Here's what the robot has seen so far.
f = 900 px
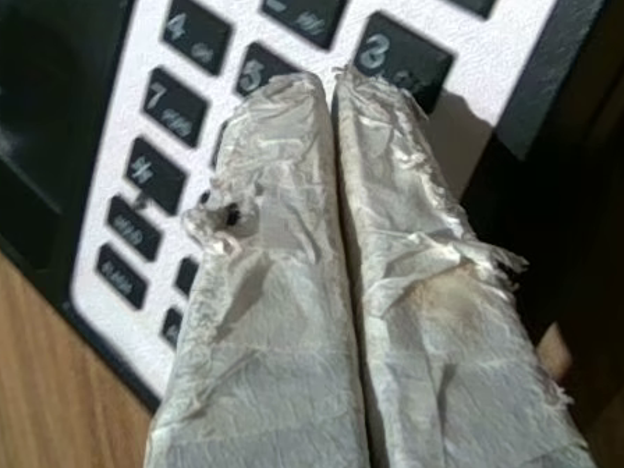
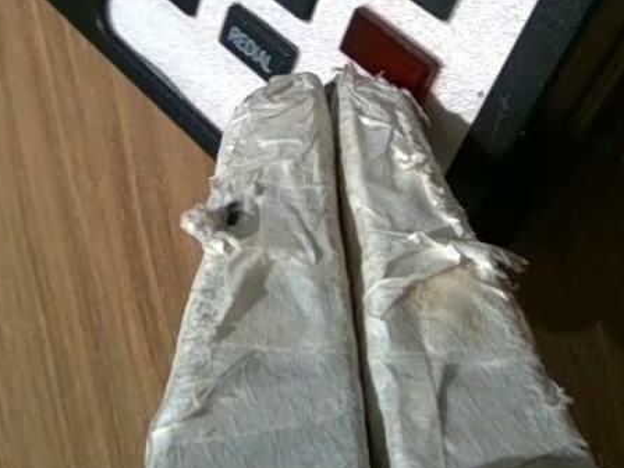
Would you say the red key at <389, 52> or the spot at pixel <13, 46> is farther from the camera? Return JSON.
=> {"answer": "spot at pixel <13, 46>"}
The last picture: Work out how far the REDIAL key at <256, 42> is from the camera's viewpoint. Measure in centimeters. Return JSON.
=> {"answer_cm": 13.9}
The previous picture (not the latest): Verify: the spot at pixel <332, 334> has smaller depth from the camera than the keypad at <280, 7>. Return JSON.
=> {"answer": true}
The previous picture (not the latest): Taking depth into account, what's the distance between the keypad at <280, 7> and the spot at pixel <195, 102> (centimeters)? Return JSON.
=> {"answer_cm": 2.6}
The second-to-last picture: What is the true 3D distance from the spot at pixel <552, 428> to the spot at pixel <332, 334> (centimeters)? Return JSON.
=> {"answer_cm": 2.0}
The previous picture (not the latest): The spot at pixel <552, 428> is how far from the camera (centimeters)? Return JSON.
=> {"answer_cm": 7.6}
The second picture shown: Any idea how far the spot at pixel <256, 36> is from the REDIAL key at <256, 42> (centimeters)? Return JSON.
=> {"answer_cm": 0.1}
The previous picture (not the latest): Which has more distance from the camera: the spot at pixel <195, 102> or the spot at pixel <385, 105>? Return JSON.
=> {"answer": "spot at pixel <195, 102>"}
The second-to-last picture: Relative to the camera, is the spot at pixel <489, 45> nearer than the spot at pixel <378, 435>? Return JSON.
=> {"answer": false}
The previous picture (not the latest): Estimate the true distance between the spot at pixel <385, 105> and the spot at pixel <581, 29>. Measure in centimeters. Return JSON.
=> {"answer_cm": 2.8}
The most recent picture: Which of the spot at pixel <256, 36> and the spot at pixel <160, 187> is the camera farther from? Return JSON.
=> {"answer": "spot at pixel <160, 187>"}
